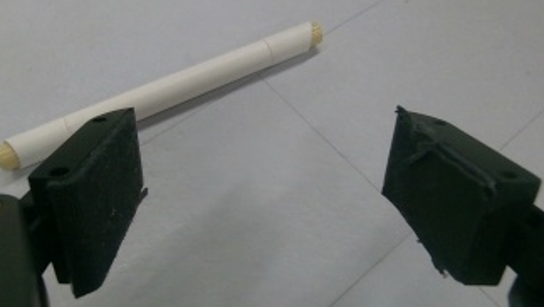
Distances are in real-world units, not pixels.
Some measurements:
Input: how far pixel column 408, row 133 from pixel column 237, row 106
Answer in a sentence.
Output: In the real scene, pixel column 408, row 133 and pixel column 237, row 106 are separated by 8.2 cm, point to point.
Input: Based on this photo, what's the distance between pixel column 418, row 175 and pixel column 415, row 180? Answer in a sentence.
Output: distance from pixel column 418, row 175 to pixel column 415, row 180 is roughly 0.2 cm
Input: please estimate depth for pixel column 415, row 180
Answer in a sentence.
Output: The camera sees pixel column 415, row 180 at a depth of 9.5 cm.
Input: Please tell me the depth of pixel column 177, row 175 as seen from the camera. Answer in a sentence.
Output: The picture puts pixel column 177, row 175 at a depth of 14.1 cm.
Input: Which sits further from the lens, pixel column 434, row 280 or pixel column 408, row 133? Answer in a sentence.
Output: In terms of distance to the camera, between pixel column 408, row 133 and pixel column 434, row 280 the larger belongs to pixel column 434, row 280.
